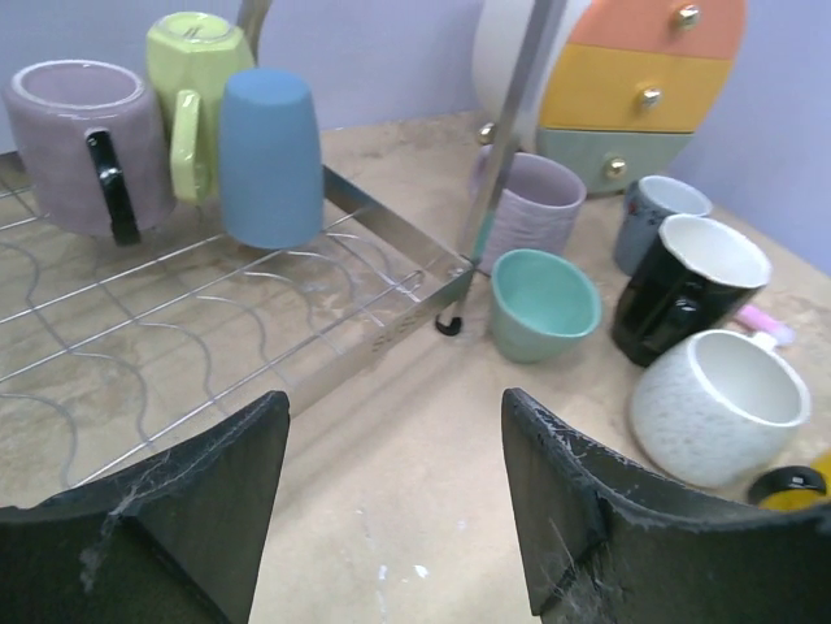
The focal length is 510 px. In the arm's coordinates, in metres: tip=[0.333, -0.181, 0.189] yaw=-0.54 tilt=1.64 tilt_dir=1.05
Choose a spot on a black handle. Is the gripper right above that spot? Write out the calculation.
Black handle: at (99, 143)
Spot straight below the gripper: (347, 599)
Gap right in the picture: about -0.177 m
Gap up in the picture: about 0.195 m
Picture right, in the arm's axes = (cos(yaw), sin(yaw)) = (cos(-0.54), sin(-0.54)) = (0.858, -0.514)
Picture up, in the arm's axes = (-sin(yaw), cos(yaw)) = (0.514, 0.858)
Move = gap right * picture right + gap up * picture up = -0.177 * (0.858, -0.514) + 0.195 * (0.514, 0.858) = (-0.052, 0.258) m
Target = tip + move = (0.333, -0.181) + (-0.052, 0.258) = (0.281, 0.077) m
Length of the move = sqrt((-0.052)^2 + 0.258^2) = 0.263 m
Lined up (within 0.02 m)? 0.263 >= 0.02, so no
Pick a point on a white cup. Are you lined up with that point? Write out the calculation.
White cup: at (719, 403)
Spot straight below the gripper: (347, 599)
Gap right in the picture: about 0.209 m
Gap up in the picture: about 0.093 m
Picture right, in the arm's axes = (cos(yaw), sin(yaw)) = (cos(-0.54), sin(-0.54)) = (0.858, -0.514)
Picture up, in the arm's axes = (-sin(yaw), cos(yaw)) = (0.514, 0.858)
Move = gap right * picture right + gap up * picture up = 0.209 * (0.858, -0.514) + 0.093 * (0.514, 0.858) = (0.227, -0.028) m
Target = tip + move = (0.333, -0.181) + (0.227, -0.028) = (0.560, -0.209) m
Length of the move = sqrt(0.227^2 + (-0.028)^2) = 0.229 m
Lined up (within 0.02 m)? 0.229 >= 0.02, so no
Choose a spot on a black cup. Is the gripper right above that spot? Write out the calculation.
Black cup: at (684, 263)
Spot straight below the gripper: (347, 599)
Gap right in the picture: about 0.208 m
Gap up in the picture: about 0.190 m
Picture right, in the arm's axes = (cos(yaw), sin(yaw)) = (cos(-0.54), sin(-0.54)) = (0.858, -0.514)
Picture up, in the arm's axes = (-sin(yaw), cos(yaw)) = (0.514, 0.858)
Move = gap right * picture right + gap up * picture up = 0.208 * (0.858, -0.514) + 0.190 * (0.514, 0.858) = (0.276, 0.056) m
Target = tip + move = (0.333, -0.181) + (0.276, 0.056) = (0.609, -0.125) m
Length of the move = sqrt(0.276^2 + 0.056^2) = 0.282 m
Lined up (within 0.02 m)? 0.282 >= 0.02, so no
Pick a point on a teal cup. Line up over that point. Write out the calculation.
Teal cup: at (547, 308)
Spot straight below the gripper: (347, 599)
Gap right in the picture: about 0.143 m
Gap up in the picture: about 0.224 m
Picture right, in the arm's axes = (cos(yaw), sin(yaw)) = (cos(-0.54), sin(-0.54)) = (0.858, -0.514)
Picture up, in the arm's axes = (-sin(yaw), cos(yaw)) = (0.514, 0.858)
Move = gap right * picture right + gap up * picture up = 0.143 * (0.858, -0.514) + 0.224 * (0.514, 0.858) = (0.238, 0.119) m
Target = tip + move = (0.333, -0.181) + (0.238, 0.119) = (0.571, -0.062) m
Length of the move = sqrt(0.238^2 + 0.119^2) = 0.266 m
Lined up before moving (within 0.02 m)? 0.266 >= 0.02, so no
